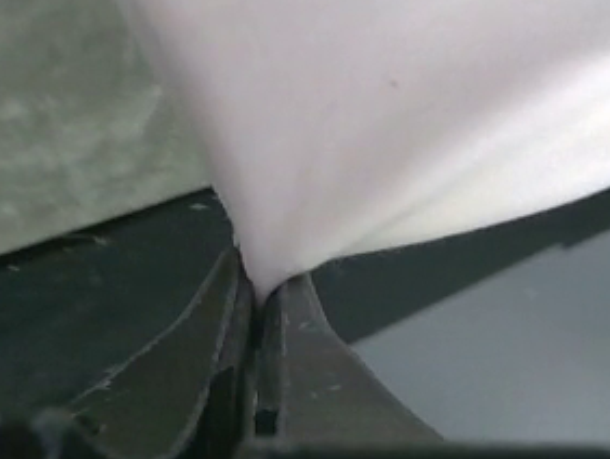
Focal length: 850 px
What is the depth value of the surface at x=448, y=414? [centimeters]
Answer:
Roughly 55 cm
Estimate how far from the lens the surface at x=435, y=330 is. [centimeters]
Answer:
Roughly 49 cm
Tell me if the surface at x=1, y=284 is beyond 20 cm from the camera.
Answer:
Yes
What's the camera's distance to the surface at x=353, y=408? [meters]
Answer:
Roughly 0.08 m
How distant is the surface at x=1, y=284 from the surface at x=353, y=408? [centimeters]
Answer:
Roughly 25 cm
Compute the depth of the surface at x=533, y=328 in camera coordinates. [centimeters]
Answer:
Roughly 56 cm
